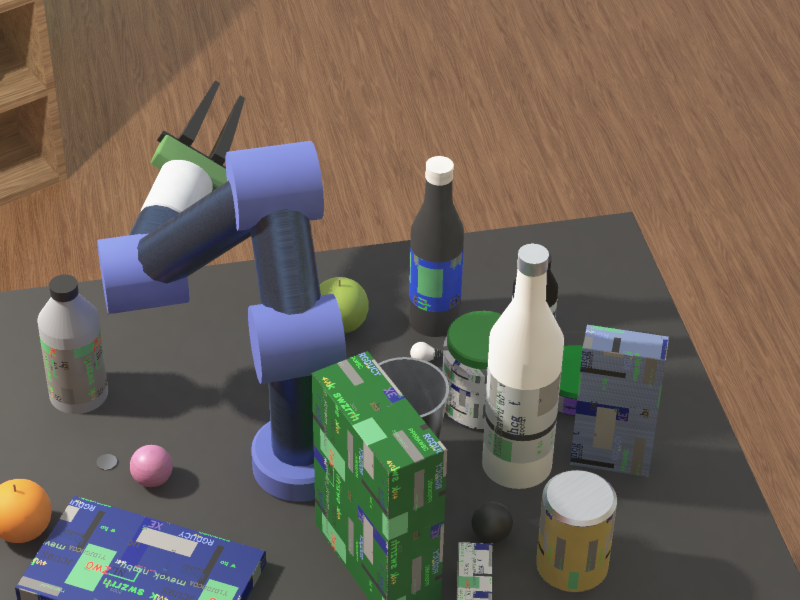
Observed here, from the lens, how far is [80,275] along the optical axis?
3.390 meters

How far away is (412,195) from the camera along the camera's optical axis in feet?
11.694

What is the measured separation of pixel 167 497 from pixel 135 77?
6.289ft

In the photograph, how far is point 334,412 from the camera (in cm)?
184.7

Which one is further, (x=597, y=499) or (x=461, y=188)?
(x=461, y=188)

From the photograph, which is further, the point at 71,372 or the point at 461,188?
the point at 461,188

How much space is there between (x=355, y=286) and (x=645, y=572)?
1.583 feet

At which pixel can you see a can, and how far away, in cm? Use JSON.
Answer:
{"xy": [576, 531], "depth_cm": 188.8}

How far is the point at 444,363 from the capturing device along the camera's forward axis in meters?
2.094

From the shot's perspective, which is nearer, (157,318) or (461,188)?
(157,318)

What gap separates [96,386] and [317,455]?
31.8cm

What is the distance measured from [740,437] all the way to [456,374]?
3.817ft

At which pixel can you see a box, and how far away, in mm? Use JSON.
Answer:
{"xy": [378, 482], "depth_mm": 1804}

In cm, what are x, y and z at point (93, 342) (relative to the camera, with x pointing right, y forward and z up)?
(-33.1, 208.0, -4.6)

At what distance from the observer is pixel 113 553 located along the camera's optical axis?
196.0 centimetres

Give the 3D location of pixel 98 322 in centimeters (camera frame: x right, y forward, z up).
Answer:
(-32.6, 208.1, -2.4)

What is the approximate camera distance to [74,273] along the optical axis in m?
3.393

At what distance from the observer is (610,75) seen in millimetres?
3850

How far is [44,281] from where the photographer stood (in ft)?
11.079
